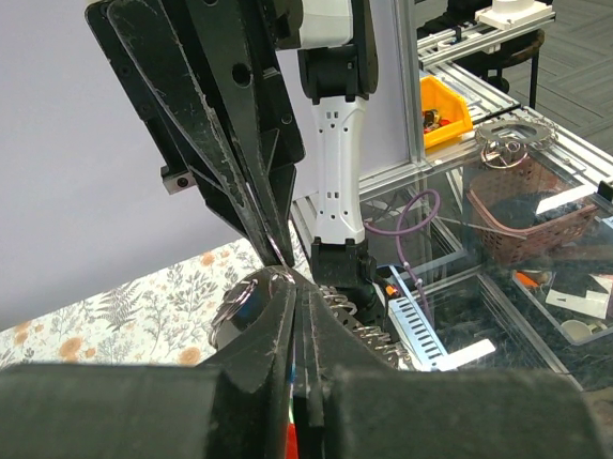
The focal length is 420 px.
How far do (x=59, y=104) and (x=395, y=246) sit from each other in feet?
2.029

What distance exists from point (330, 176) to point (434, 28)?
3.936 ft

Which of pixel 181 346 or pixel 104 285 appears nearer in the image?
pixel 181 346

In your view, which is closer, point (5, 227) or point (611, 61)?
point (5, 227)

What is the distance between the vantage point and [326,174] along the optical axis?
559 mm

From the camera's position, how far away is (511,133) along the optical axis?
89.6 centimetres

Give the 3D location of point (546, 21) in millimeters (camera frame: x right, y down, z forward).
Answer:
(710, -615, 1238)

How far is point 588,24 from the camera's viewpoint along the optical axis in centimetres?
300.8

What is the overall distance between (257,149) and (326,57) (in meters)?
0.401

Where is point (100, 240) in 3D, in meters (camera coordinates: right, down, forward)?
(-0.425, 0.022, 0.849)

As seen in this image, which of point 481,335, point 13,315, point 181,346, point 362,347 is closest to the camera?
point 362,347

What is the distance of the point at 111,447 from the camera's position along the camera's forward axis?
0.029 metres

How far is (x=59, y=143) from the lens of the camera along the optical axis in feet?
2.353

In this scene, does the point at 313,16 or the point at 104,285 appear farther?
the point at 104,285

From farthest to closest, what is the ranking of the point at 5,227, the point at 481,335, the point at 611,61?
the point at 611,61 > the point at 5,227 > the point at 481,335

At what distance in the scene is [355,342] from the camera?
89 mm

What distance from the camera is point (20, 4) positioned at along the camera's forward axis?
0.592 m

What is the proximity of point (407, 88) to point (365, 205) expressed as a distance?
23.9cm

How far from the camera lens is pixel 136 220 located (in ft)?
2.778

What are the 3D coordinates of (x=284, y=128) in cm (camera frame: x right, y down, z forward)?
(-1.2, -5.2, 21.7)

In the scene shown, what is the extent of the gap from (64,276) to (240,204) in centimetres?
87.1

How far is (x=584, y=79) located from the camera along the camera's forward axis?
8.279 feet

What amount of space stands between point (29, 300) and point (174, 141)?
0.894 metres
